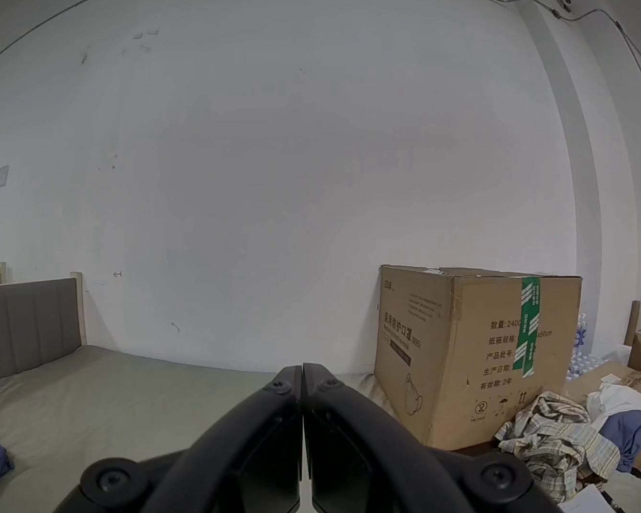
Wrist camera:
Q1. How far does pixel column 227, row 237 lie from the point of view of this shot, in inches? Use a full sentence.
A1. In this image, the depth of pixel column 227, row 237 is roughly 45 in.

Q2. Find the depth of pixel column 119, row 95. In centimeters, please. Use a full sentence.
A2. The z-distance from the camera to pixel column 119, row 95 is 107 cm.

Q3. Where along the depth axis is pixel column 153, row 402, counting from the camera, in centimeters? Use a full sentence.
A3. Pixel column 153, row 402 lies at roughly 72 cm from the camera.

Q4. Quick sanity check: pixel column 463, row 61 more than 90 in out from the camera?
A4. No.

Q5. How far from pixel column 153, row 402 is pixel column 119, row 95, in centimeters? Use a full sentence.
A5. Measured in 3D, the distance from pixel column 119, row 95 to pixel column 153, row 402 is 157 cm.

